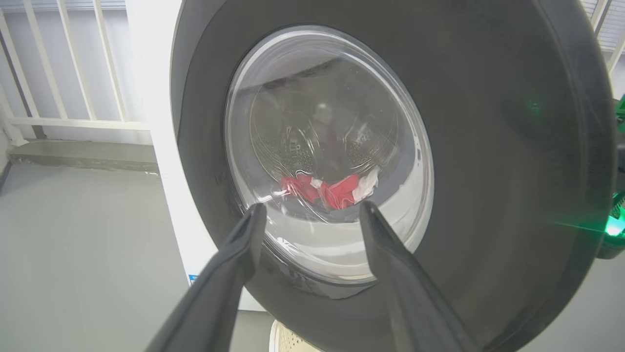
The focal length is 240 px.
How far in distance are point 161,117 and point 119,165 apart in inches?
40.34

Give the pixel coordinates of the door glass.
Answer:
[331, 188]

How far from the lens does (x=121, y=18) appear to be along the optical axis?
0.847m

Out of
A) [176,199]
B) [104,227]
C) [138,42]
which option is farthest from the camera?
[104,227]

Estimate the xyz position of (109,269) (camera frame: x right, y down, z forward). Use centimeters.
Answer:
(-60.6, 29.6, 67.2)

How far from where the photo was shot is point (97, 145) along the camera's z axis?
114.2 centimetres

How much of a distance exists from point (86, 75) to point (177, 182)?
1019 millimetres

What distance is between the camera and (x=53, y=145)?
113.2 cm

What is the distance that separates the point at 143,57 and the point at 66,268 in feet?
2.462

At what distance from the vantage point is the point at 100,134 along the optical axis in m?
1.128

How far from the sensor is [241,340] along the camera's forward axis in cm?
52.0

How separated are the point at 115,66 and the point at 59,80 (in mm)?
292

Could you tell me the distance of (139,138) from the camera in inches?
44.92

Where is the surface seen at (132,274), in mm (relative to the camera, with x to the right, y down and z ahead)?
(-525, 304, 664)

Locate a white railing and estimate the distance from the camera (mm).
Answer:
[75, 122], 1049 mm

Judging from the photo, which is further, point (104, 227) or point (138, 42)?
point (104, 227)

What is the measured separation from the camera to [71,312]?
545 mm

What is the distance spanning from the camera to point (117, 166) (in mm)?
1115

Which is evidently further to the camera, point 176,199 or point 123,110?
point 123,110
